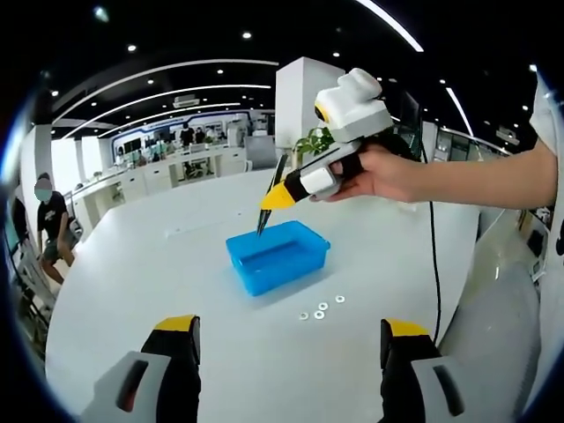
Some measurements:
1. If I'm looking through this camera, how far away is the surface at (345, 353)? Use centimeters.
Roughly 20.3 cm
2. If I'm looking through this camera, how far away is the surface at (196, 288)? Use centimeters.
Roughly 30.0 cm
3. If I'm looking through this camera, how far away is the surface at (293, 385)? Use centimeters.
Roughly 16.7 cm
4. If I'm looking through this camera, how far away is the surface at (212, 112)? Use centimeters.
Roughly 408.5 cm
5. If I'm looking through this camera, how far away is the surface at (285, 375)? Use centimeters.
Roughly 17.9 cm
